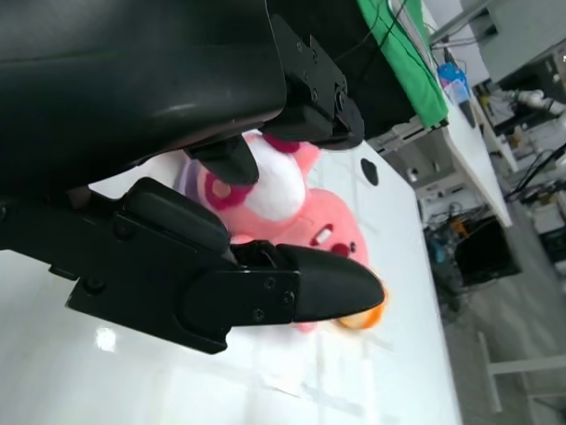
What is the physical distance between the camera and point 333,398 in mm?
400

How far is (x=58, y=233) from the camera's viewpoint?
0.076 metres

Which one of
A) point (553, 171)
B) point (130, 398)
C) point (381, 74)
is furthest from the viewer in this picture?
point (553, 171)

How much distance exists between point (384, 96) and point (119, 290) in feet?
3.214

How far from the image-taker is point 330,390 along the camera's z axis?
402 mm

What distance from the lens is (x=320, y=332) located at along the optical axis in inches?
16.69

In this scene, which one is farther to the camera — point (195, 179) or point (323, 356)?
point (323, 356)

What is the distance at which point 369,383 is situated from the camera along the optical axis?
0.458 meters

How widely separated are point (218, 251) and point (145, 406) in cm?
21.3

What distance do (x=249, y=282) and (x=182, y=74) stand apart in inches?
2.11

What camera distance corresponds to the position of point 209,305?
0.305 ft

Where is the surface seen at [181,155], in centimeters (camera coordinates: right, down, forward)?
(-10.0, -5.6, 36.4)

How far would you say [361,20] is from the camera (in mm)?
806

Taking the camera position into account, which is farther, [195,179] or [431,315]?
[431,315]

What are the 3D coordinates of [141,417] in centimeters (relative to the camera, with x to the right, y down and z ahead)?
(-9.6, 13.9, 25.2)

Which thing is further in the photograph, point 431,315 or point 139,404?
point 431,315

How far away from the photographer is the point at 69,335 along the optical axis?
23.7cm

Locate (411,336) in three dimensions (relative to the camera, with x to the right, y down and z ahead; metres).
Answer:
(0.207, 0.200, 0.588)

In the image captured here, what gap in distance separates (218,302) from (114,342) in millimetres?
199

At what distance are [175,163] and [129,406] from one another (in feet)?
0.674

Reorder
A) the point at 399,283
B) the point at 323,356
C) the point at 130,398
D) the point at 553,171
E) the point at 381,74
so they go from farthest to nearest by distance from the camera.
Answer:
the point at 553,171
the point at 381,74
the point at 399,283
the point at 323,356
the point at 130,398

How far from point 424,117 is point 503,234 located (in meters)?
1.854

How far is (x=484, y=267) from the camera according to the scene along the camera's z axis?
95.98 inches
